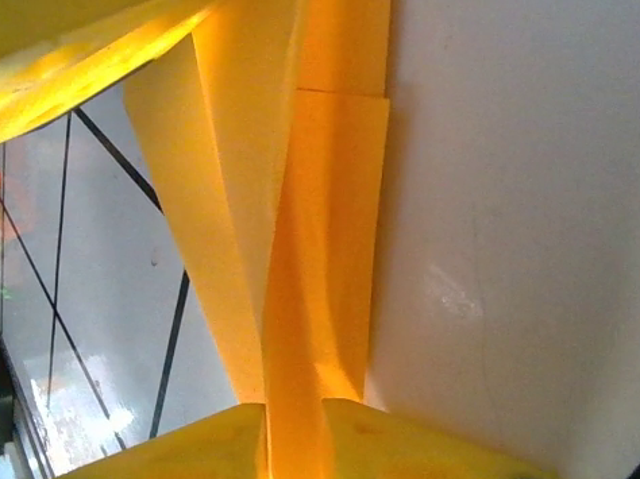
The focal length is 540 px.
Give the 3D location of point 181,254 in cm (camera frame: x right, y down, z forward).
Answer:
(-3.6, 0.4, 13.7)

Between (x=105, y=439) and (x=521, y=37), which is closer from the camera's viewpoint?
(x=521, y=37)

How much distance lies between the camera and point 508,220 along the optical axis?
7.3 centimetres

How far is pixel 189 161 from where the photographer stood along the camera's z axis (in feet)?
0.408

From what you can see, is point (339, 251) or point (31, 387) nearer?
point (339, 251)

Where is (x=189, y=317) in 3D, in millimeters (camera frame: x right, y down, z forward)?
(-35, 21, 142)

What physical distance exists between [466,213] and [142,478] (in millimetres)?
57

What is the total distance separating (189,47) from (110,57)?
0.035 meters

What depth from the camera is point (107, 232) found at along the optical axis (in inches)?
7.12

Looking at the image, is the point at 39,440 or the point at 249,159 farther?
the point at 39,440

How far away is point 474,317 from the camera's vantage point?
0.257 feet

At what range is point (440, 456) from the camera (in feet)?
0.236

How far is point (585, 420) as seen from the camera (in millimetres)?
69

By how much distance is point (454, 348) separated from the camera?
0.081 meters

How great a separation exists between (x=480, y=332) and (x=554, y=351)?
0.035ft

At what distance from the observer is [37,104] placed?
93 millimetres

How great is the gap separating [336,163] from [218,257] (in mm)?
47

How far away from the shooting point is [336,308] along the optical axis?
90 mm

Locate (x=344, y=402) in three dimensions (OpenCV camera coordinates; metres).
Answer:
(0.004, 0.026, 0.087)

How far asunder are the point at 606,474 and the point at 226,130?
0.077 m

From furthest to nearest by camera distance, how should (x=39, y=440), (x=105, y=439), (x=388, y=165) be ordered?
(x=39, y=440) → (x=105, y=439) → (x=388, y=165)

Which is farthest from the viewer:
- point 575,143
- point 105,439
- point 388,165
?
point 105,439

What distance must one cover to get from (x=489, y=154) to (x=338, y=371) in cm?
4.3
